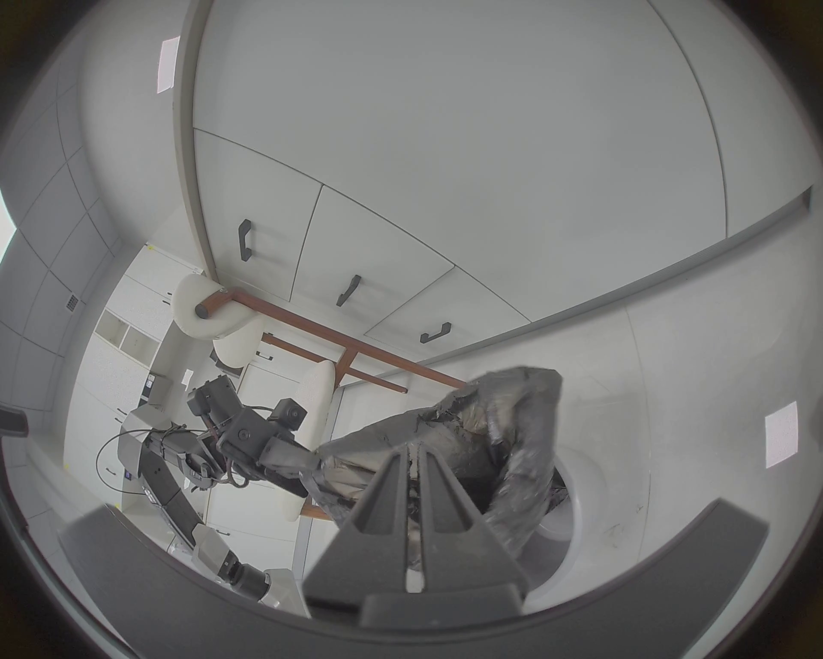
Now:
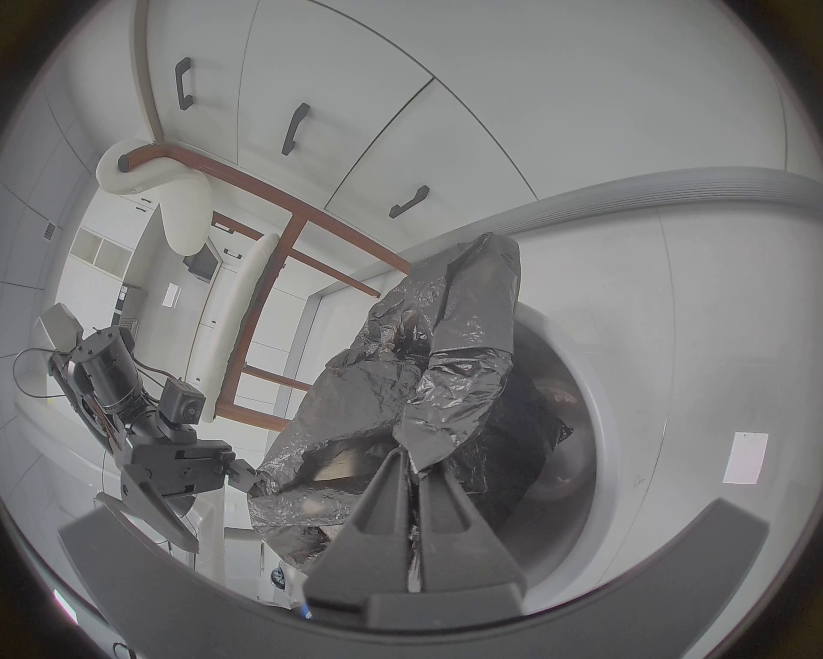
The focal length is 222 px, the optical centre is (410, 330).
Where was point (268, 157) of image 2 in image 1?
[320, 301]
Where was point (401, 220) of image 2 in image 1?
[430, 343]
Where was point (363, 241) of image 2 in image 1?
[401, 363]
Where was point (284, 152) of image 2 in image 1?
[338, 304]
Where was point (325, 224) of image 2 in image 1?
[372, 354]
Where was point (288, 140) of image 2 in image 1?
[343, 298]
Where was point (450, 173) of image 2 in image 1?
[466, 316]
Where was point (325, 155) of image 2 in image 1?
[370, 305]
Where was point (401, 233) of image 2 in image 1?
[429, 350]
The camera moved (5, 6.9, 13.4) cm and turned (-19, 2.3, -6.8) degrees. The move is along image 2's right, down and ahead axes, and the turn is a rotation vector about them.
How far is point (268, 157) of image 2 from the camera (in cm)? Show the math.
Match in image 1: (320, 301)
Lens distortion: too large to triangulate
Depth ~ 29.8 cm
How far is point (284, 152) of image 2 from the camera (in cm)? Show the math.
Match in image 1: (338, 304)
Lens distortion: too large to triangulate
Depth ~ 26.3 cm
